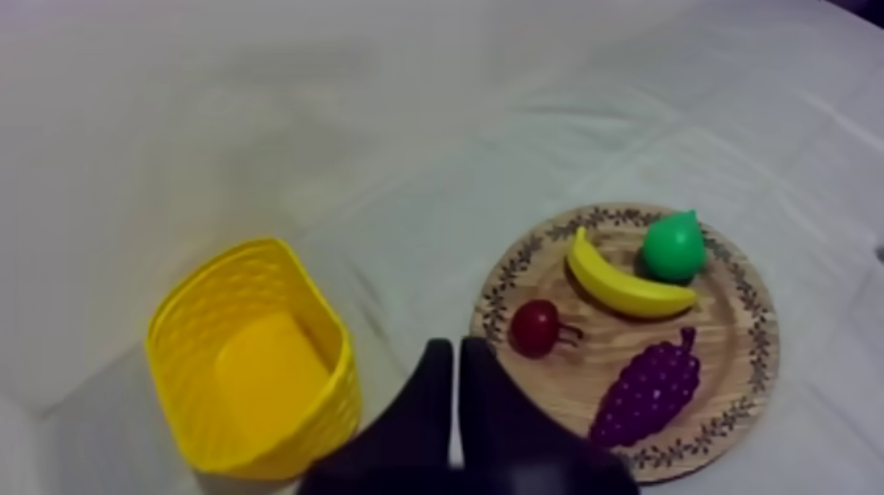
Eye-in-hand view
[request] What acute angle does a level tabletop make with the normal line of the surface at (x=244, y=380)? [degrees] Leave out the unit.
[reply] 88
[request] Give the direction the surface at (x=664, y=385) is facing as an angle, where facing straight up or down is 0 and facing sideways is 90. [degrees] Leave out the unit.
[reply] 13
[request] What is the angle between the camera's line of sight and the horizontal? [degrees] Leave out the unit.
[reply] 49
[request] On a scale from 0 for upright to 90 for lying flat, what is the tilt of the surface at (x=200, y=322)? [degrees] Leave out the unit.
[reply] 6
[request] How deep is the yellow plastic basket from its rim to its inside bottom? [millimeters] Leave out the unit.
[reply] 108
